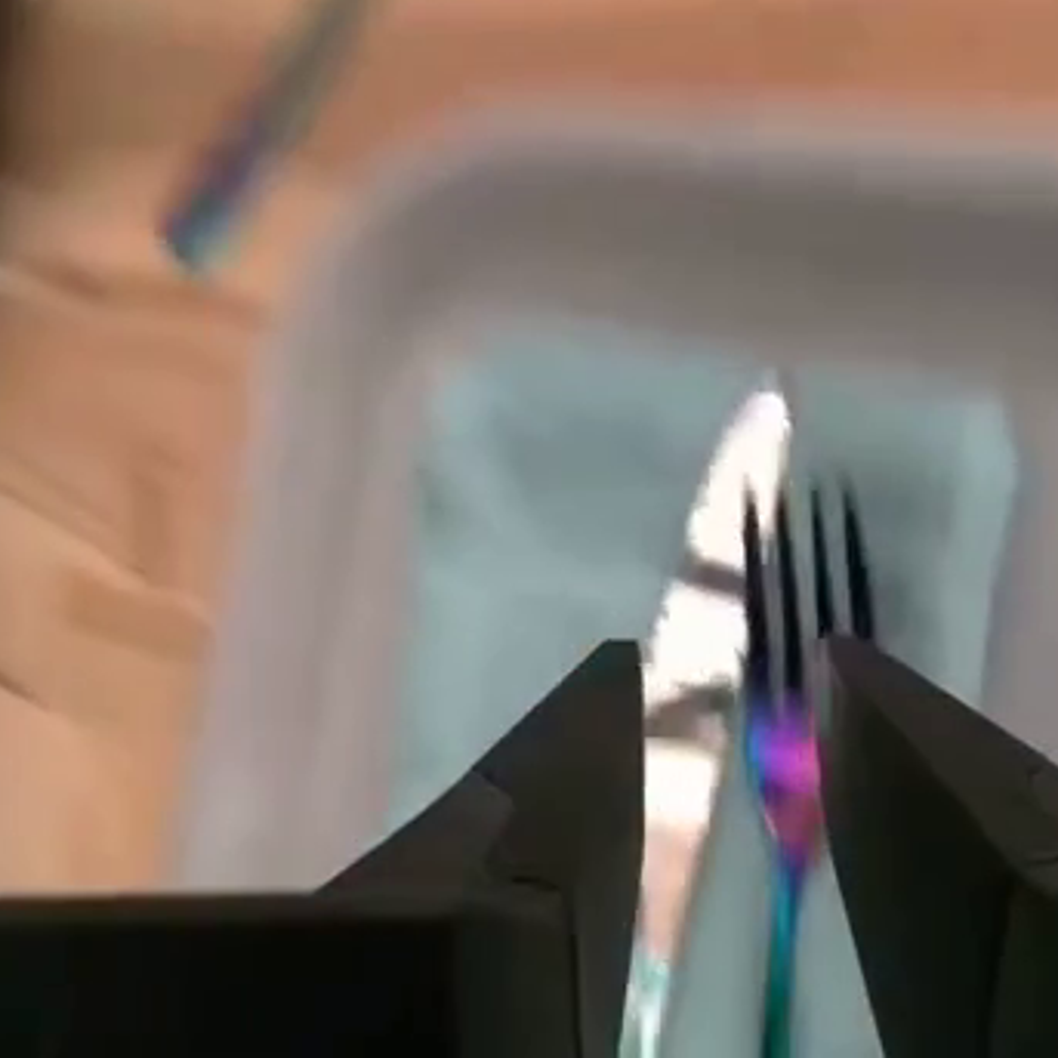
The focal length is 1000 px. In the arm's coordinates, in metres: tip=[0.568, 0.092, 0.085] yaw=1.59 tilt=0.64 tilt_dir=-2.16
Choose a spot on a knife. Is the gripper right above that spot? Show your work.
Knife: at (710, 550)
Going straight down, the gripper lands at: (925, 606)
Error right in the image ≈ -0.040 m
Error up in the image ≈ 0.009 m
Image right, in the arm's axes = (cos(yaw), sin(yaw)) = (cos(1.59), sin(1.59)) = (-0.019, 1.000)
Image up, in the arm's axes = (-sin(yaw), cos(yaw)) = (-1.000, -0.019)
Move = error right × image right + error up × image up = -0.040 × (-0.019, 1.000) + 0.009 × (-1.000, -0.019) = (-0.008, -0.040) m
New position = tip + move = (0.568, 0.092) + (-0.008, -0.040) = (0.560, 0.052) m
Length of the move = √((-0.008)² + (-0.040)²) = 0.041 m
Lined up (within 0.02 m)? 0.041 ≥ 0.02, so no
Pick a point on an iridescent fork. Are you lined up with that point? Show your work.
Iridescent fork: at (785, 757)
Going straight down, the gripper lands at: (925, 606)
Error right in the image ≈ -0.024 m
Error up in the image ≈ -0.029 m
Image right, in the arm's axes = (cos(yaw), sin(yaw)) = (cos(1.59), sin(1.59)) = (-0.019, 1.000)
Image up, in the arm's axes = (-sin(yaw), cos(yaw)) = (-1.000, -0.019)
Move = error right × image right + error up × image up = -0.024 × (-0.019, 1.000) + (-0.029) × (-1.000, -0.019) = (0.029, -0.023) m
New position = tip + move = (0.568, 0.092) + (0.029, -0.023) = (0.597, 0.069) m
Length of the move = √(0.029² + (-0.023)²) = 0.037 m
Lined up (within 0.02 m)? 0.037 ≥ 0.02, so no
